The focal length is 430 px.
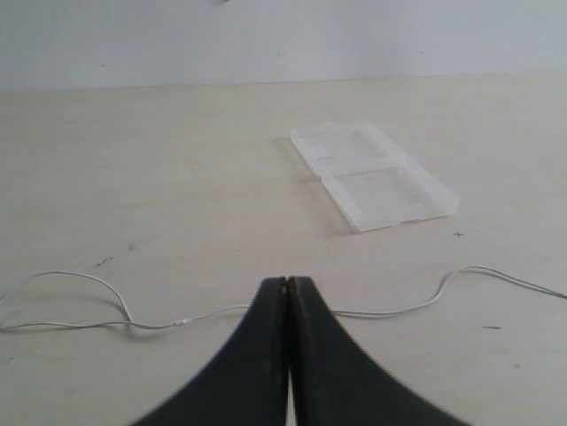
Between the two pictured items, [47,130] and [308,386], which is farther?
[47,130]

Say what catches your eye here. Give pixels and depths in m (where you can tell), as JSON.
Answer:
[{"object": "case", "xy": [377, 174], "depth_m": 0.493}, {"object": "cable", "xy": [403, 311]}]

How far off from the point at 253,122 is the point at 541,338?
15.53 inches

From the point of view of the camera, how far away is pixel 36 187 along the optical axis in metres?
0.428

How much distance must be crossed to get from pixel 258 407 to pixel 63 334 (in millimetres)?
288

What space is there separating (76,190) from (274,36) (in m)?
0.368

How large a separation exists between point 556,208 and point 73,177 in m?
0.505

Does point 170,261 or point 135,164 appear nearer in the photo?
point 170,261

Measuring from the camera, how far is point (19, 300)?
321 millimetres

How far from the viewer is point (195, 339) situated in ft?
1.001

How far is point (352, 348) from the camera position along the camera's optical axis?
0.265ft

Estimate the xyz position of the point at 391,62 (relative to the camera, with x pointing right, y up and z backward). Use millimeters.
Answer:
(182, 218, -732)

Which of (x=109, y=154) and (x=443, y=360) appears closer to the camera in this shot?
(x=443, y=360)

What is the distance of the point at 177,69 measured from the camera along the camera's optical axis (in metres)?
0.635

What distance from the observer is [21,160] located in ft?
1.522

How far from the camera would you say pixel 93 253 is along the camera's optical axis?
36.3 centimetres

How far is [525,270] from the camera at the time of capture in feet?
1.272

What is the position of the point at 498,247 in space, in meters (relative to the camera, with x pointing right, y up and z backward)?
(0.201, -0.050, -0.409)
